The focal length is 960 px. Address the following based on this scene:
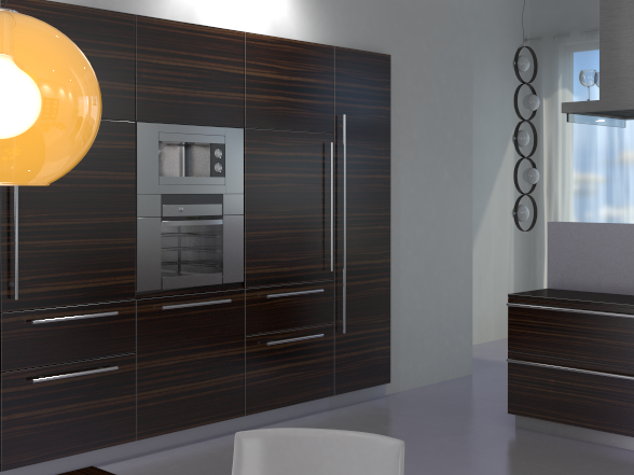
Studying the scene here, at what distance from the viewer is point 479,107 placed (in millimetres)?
9262

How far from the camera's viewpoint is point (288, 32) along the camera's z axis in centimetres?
626

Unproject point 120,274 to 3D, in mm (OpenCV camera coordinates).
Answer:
(-1087, 201, 5352)

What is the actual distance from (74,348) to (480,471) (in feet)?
7.44

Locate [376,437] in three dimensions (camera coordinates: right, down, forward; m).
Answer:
(0.17, 0.58, 2.79)

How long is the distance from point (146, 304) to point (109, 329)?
27cm

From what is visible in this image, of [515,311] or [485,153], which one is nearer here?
[515,311]

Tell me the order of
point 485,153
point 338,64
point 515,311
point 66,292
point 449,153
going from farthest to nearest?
point 485,153
point 449,153
point 338,64
point 515,311
point 66,292

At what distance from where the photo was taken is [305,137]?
6320mm

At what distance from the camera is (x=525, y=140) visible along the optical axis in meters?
8.56

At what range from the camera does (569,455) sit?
215 inches

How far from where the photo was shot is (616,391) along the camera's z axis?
18.2ft

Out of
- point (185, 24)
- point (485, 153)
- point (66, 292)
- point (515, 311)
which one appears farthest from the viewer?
point (485, 153)

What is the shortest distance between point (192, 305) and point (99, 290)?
61cm

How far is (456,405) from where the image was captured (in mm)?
6726

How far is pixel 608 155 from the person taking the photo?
30.1 feet

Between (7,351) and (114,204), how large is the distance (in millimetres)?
969

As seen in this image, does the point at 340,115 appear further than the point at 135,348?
Yes

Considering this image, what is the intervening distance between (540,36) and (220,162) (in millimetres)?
5076

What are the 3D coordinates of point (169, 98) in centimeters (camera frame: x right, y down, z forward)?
(-85, -81, 554)

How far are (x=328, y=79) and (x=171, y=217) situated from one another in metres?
1.41

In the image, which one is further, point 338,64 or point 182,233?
point 338,64

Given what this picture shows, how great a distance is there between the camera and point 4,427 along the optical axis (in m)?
4.91
